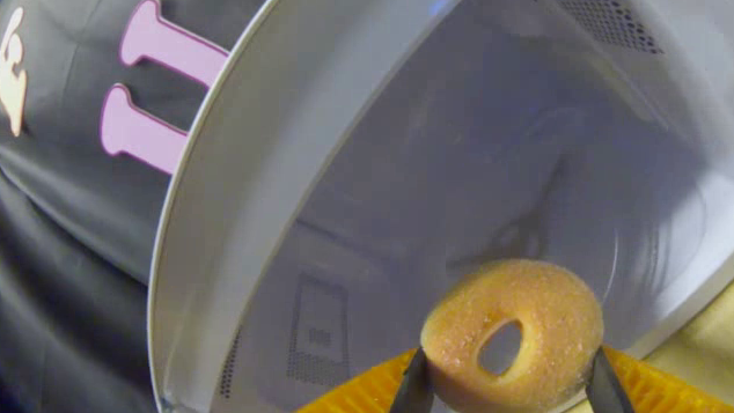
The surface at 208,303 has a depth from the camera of 11.1 centimetres.
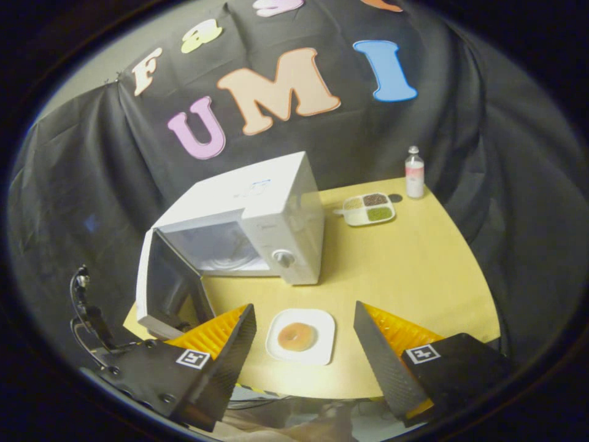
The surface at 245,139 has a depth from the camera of 69.8 centimetres.
